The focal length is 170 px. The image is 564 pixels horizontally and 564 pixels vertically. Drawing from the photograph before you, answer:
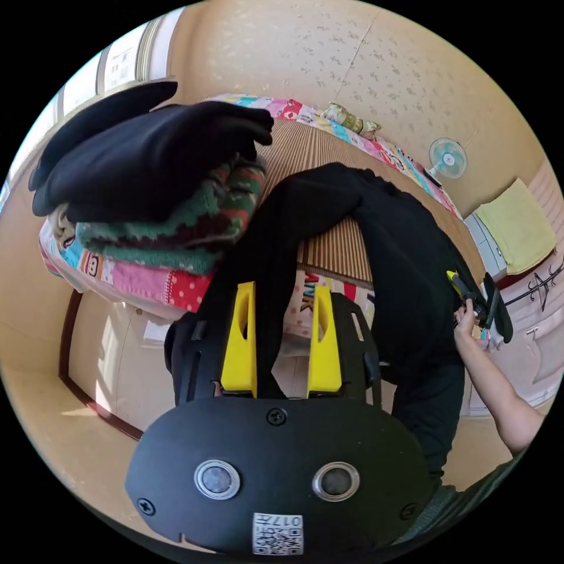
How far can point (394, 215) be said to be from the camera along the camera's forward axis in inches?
17.21

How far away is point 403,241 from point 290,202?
1.150ft

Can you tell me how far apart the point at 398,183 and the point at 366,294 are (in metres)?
0.787

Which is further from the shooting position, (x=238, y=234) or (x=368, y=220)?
(x=368, y=220)

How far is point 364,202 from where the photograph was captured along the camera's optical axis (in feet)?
1.275

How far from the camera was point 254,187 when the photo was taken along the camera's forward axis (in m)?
0.247

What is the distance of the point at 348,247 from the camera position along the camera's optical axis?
0.323m

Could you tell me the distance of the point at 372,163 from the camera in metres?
0.654

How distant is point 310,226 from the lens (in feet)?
0.972

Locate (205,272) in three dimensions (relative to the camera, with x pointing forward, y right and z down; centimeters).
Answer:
(20.7, -10.4, -2.0)

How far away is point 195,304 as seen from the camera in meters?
0.229

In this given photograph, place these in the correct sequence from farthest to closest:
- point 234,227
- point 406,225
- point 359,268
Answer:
point 406,225 > point 359,268 > point 234,227

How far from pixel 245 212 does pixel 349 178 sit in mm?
411

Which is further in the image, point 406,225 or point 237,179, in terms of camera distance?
point 406,225

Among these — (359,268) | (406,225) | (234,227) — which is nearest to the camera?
(234,227)

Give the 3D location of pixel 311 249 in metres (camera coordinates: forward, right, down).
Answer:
(0.295, 0.051, -0.068)

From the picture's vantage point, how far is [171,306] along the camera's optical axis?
234mm

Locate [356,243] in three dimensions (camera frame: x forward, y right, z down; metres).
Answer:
(0.333, 0.158, -0.096)

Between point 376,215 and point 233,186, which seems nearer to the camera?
point 233,186

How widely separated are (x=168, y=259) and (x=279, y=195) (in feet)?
0.754

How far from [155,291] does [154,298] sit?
1.5cm

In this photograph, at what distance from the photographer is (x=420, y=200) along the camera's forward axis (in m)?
0.635

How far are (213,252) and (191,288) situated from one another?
7.0 centimetres
